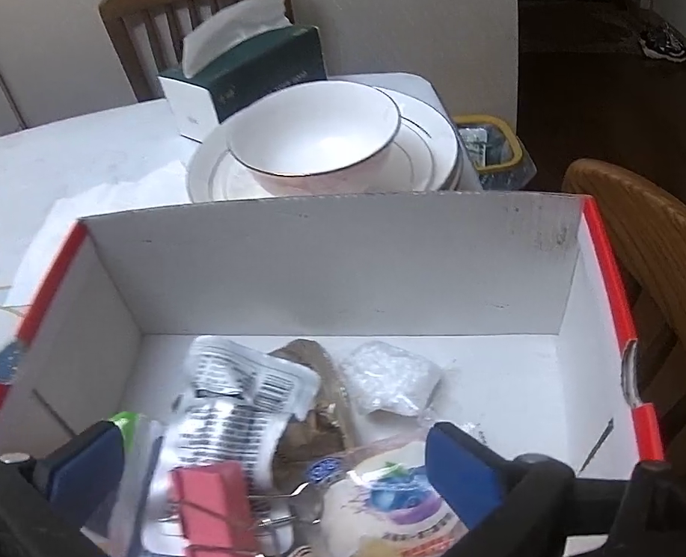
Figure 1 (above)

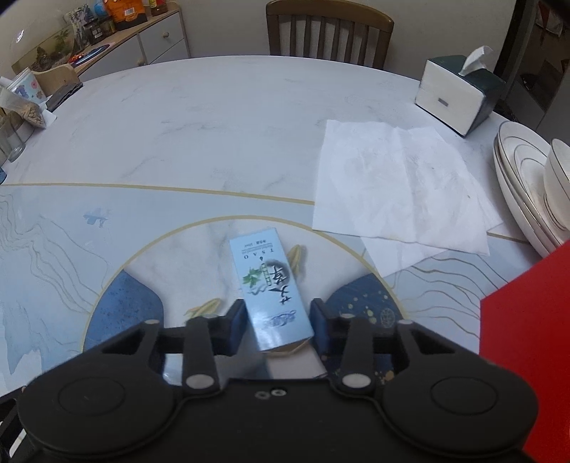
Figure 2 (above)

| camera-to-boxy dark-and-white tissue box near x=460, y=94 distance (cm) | 22.5 |
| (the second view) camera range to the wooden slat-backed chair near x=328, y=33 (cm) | 74.8 |
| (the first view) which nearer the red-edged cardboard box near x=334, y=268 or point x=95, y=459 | point x=95, y=459 |
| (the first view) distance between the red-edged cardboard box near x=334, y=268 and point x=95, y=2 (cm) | 116.5 |
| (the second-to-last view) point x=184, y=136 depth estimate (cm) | 55.3 |
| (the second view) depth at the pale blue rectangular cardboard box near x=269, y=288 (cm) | 14.5 |
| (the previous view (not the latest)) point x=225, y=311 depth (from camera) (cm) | 34.2 |
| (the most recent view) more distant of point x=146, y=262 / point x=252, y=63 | point x=252, y=63 |
